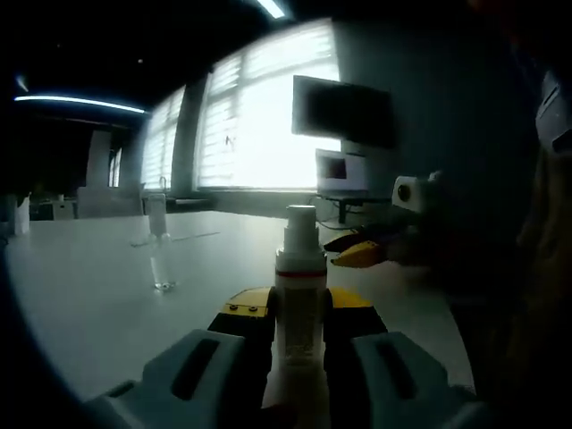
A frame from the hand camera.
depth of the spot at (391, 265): 0.299 m.
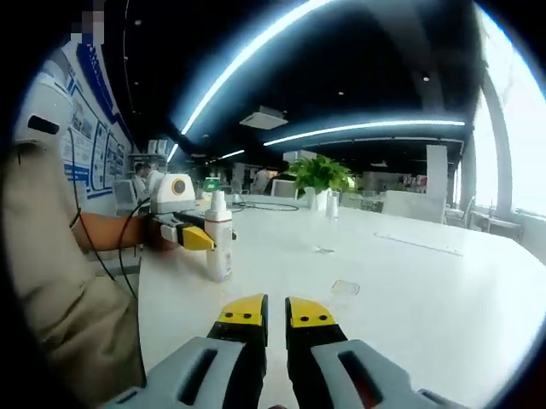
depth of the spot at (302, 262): 0.295 m.
